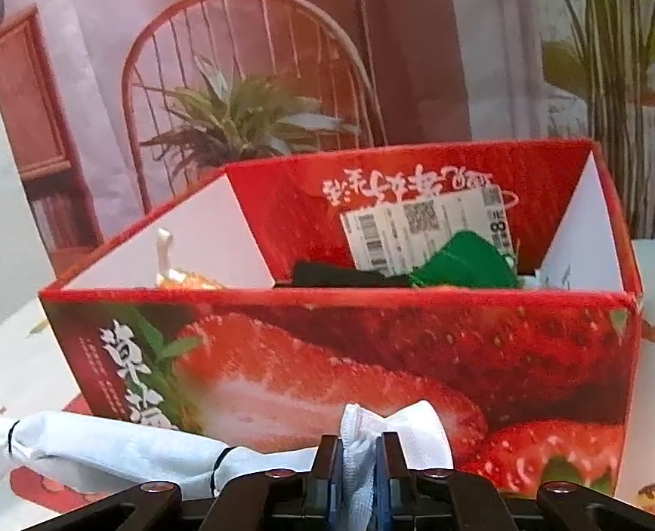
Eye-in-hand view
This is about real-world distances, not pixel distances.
Q: how far is it point column 63, row 529 to point column 508, row 201
A: Roughly 0.383 meters.
Q: how far is it point column 247, row 237 to point column 587, row 459
A: Roughly 0.348 meters.
Q: how far is it point column 617, row 524 to point column 599, row 160
A: Roughly 0.306 meters.
Q: For my depth test, please say which of point column 247, row 237 and point column 587, row 459 is the farther object.
A: Point column 247, row 237.
Q: What's the camera's distance to point column 488, row 182?
A: Roughly 0.402 meters.
Q: How much farther from the viewer is point column 508, row 201 than point column 617, row 524?
A: Roughly 0.332 meters.
